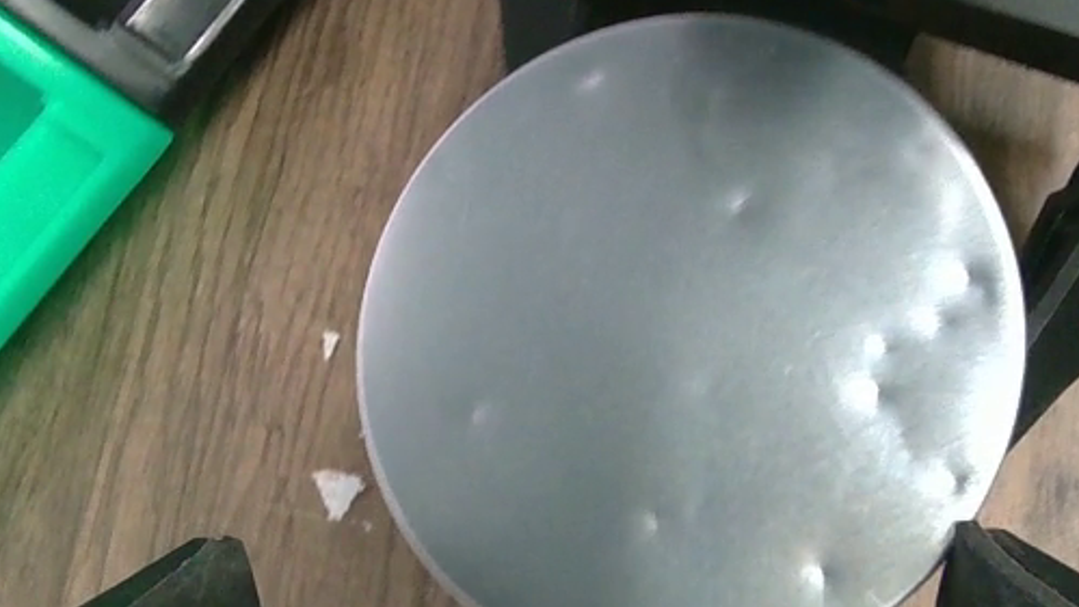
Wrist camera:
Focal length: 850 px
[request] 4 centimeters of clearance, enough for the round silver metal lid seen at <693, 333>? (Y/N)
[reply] N
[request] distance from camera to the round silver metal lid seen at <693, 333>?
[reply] 10.7 centimeters
